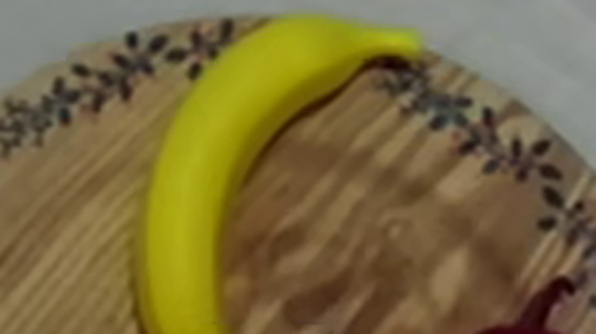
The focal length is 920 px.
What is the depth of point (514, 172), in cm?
33.0
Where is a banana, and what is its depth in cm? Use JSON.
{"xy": [283, 69], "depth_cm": 32.7}
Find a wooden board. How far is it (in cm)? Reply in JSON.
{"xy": [422, 203], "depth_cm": 33.3}
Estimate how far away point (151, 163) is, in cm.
34.8
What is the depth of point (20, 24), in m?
0.383
